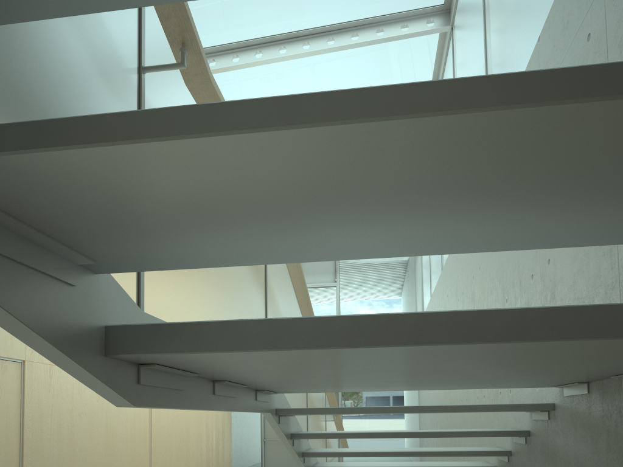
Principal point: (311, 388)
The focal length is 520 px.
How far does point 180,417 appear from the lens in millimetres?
9829

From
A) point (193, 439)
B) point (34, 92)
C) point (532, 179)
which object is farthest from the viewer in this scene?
point (193, 439)

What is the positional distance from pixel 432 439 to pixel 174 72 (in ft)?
27.4

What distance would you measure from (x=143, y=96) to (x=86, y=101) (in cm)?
32

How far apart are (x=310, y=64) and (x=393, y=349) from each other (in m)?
7.21

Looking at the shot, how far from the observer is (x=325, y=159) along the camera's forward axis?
63cm

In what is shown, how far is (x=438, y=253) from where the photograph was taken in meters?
1.00

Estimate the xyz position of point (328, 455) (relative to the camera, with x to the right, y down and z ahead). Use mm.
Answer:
(130, 501, 3862)

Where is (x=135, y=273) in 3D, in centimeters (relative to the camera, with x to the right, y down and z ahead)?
(-45, -30, 133)

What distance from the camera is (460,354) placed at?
119 cm

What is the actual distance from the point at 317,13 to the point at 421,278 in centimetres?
593

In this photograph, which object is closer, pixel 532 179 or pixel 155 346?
pixel 532 179

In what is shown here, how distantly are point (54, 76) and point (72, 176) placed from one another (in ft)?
1.71

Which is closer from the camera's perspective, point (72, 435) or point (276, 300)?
point (276, 300)

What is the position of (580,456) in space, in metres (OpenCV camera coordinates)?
(1.25, 0.32, 2.41)

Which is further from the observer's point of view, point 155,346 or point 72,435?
point 72,435

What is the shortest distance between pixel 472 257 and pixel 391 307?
7.88 metres

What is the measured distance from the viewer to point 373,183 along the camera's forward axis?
698 mm

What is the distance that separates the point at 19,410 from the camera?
5.50 metres

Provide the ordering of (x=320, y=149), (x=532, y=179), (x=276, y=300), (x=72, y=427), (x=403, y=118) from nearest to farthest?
(x=403, y=118) → (x=320, y=149) → (x=532, y=179) → (x=276, y=300) → (x=72, y=427)

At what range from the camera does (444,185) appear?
707 millimetres

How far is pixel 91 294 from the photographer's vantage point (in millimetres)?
1084

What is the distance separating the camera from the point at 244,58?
21.2ft
